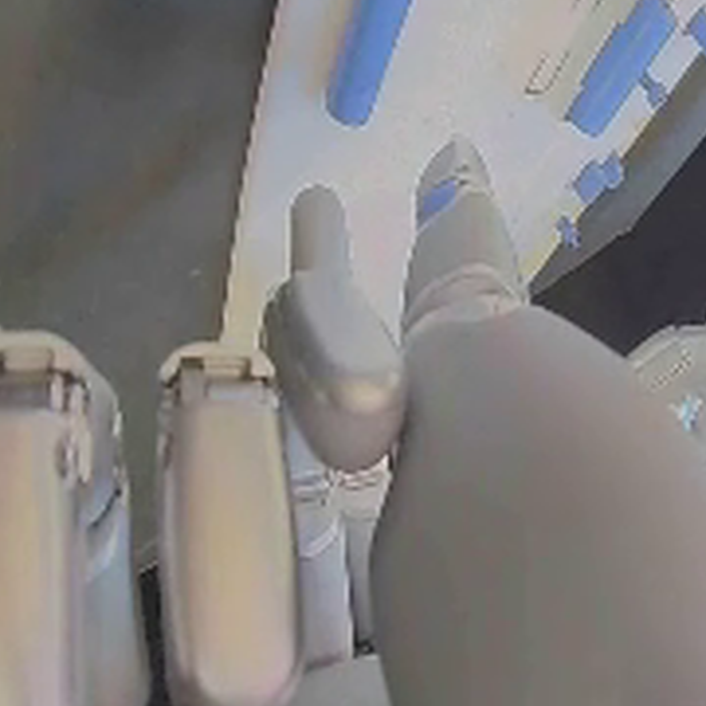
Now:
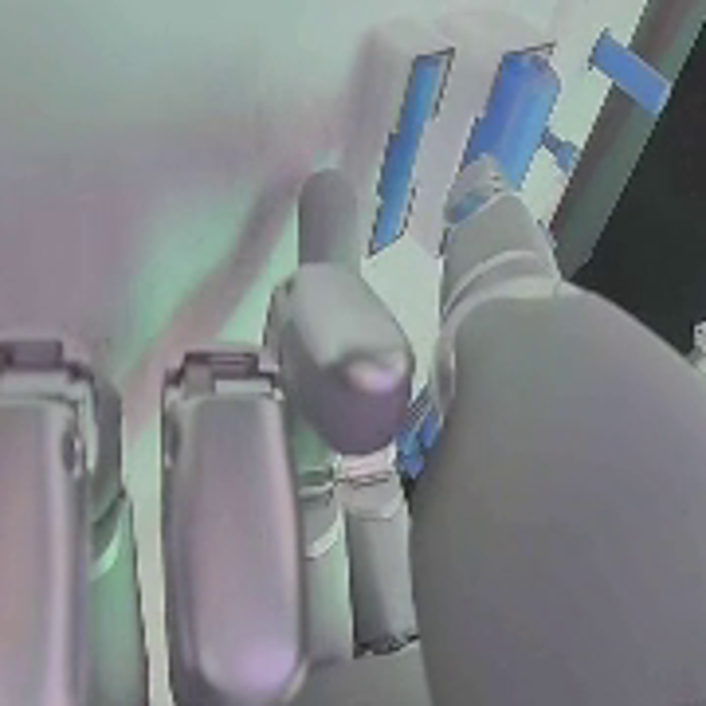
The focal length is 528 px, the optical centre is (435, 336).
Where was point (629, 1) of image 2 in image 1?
out of view
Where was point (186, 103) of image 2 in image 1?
out of view
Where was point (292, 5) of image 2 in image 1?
out of view
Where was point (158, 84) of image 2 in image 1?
out of view
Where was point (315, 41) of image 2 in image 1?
out of view
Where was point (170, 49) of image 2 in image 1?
out of view
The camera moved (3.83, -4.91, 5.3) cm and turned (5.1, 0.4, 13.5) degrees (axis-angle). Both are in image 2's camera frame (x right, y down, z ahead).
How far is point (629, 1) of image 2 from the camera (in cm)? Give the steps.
Match in image 1: out of view, so can't triangulate
Depth by eye ≈ 27.5 cm
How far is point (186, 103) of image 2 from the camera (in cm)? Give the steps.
Match in image 1: out of view, so can't triangulate
Depth by eye ≈ 9.1 cm
